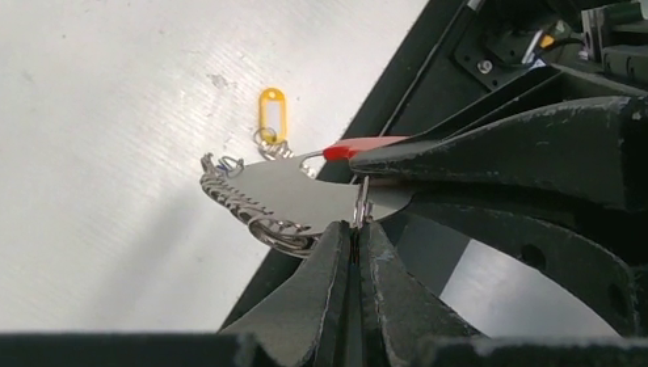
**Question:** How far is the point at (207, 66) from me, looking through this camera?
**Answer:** ~47.6 centimetres

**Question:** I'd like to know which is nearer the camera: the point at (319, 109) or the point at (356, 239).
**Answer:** the point at (356, 239)

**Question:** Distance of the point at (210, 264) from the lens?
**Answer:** ~47.2 centimetres

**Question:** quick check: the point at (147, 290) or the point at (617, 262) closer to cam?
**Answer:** the point at (617, 262)

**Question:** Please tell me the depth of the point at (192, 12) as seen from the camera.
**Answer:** ~47.2 centimetres

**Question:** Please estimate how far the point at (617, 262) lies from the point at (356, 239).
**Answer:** ~5.6 centimetres

